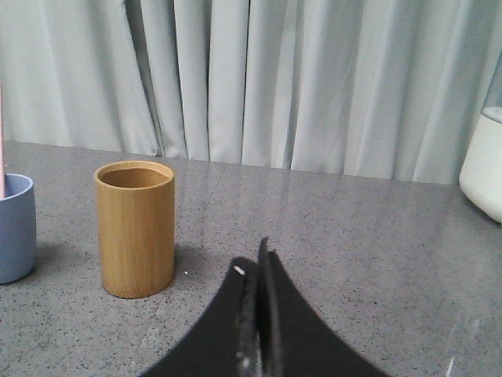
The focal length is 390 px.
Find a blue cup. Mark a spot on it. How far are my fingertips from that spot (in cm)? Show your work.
Where the fingertips would meet: at (258, 285), depth ≈ 11.7 cm
Blue cup: at (18, 220), depth ≈ 40.9 cm
Forward = object depth - fingertip depth = 40.9 - 11.7 = 29.2 cm
Right of the fingertips ≈ -24.4 cm
Down from the fingertips ≈ 1.1 cm
Distance = sqrt(forward^2 + right^2 + down^2) = sqrt(29.2^2 + (-24.4)^2 + 1.1^2) = 38.1 cm
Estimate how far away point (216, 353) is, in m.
0.07
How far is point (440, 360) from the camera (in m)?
0.37
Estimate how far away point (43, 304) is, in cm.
40.4
